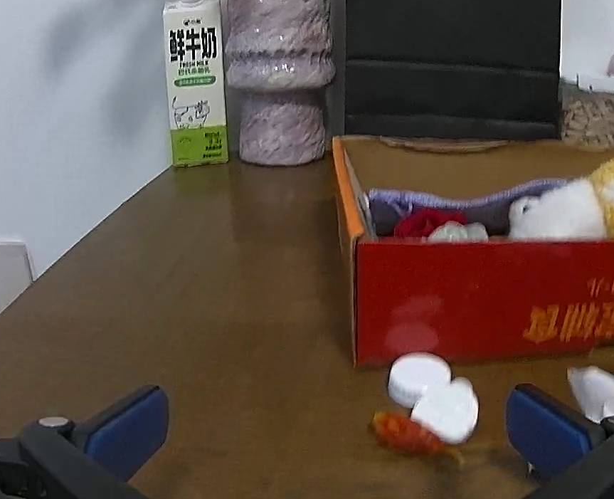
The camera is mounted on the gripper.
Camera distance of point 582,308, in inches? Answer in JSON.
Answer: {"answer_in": 9.6}
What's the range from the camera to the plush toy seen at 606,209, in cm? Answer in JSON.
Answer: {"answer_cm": 29.6}
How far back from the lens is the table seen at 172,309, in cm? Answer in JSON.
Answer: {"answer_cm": 32.9}
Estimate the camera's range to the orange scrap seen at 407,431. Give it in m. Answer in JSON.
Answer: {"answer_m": 0.204}
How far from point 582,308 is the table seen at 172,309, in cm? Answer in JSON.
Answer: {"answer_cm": 24.1}
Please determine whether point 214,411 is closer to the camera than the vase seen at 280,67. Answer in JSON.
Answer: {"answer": true}
